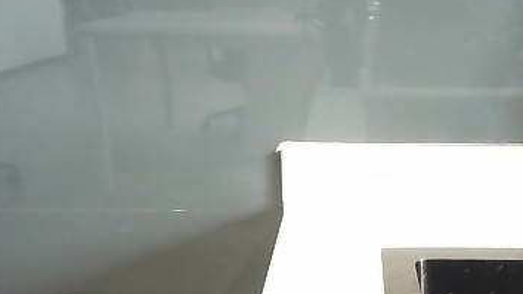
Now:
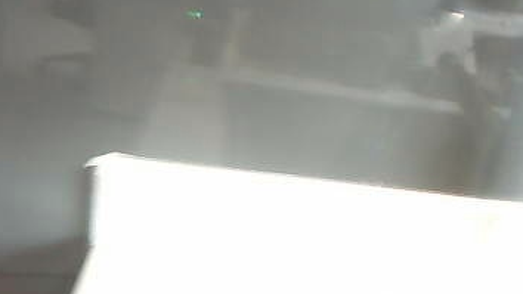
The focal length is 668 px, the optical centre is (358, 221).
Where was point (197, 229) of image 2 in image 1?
[358, 183]
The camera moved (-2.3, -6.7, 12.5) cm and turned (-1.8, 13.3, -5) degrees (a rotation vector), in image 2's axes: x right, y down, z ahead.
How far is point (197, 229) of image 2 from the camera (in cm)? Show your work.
In image 1: (358, 183)
Lens distortion: small
With the camera's turn undone = (358, 183) rotated by (1.8, -13.3, 5) degrees = (205, 154)
Disparity in y = 154 - 229 = -75 px
Pixels from centre = 154 - 221 = -67 px
Depth = (focal length · move down - pixels from centre · move ahead) / disparity = (668 · (-6.7) - (-67) · 12.5) / (-75) = (-4475.6 - (-837.5)) / (-75) = -3638.1 / (-75) = 48.5 cm
